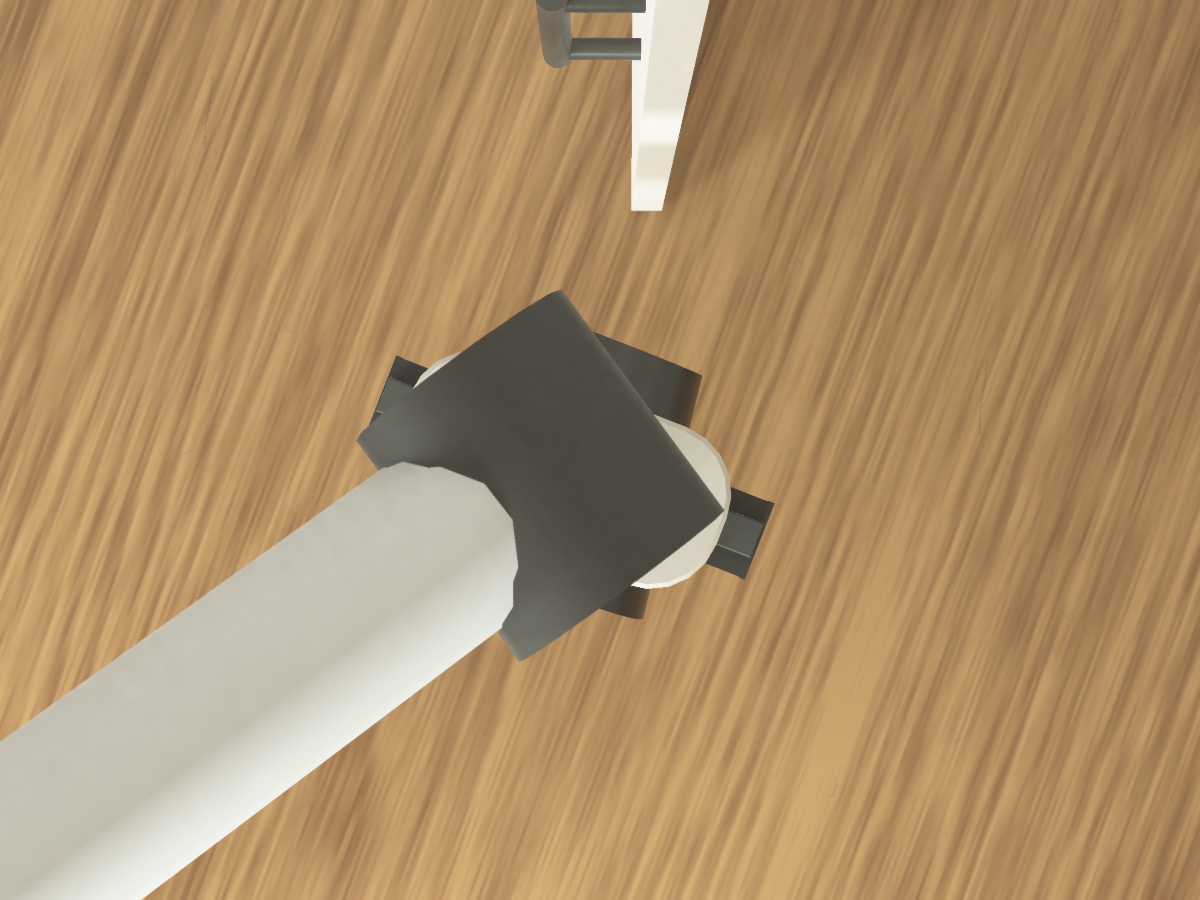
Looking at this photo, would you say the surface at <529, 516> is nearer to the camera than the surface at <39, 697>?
yes
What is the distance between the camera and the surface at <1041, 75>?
1.24 meters
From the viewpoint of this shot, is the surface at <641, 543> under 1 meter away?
yes
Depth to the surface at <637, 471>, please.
0.67 meters
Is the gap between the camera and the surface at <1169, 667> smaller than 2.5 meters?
yes
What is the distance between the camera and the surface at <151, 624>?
1.23 meters
